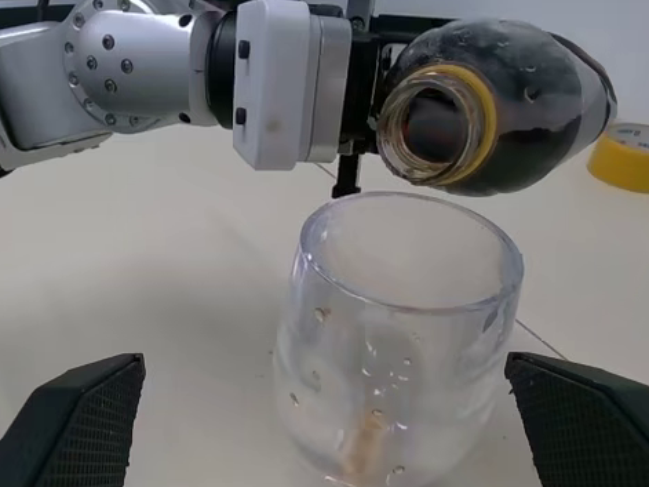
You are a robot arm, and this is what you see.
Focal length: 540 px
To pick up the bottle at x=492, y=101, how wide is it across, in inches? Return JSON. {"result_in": 2.0}
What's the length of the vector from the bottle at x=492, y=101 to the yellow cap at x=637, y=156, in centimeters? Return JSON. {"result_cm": 45.9}
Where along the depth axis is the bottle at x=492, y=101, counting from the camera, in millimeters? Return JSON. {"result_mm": 155}
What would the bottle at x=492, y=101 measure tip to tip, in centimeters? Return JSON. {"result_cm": 8.0}
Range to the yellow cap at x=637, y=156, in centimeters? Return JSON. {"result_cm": 50.6}
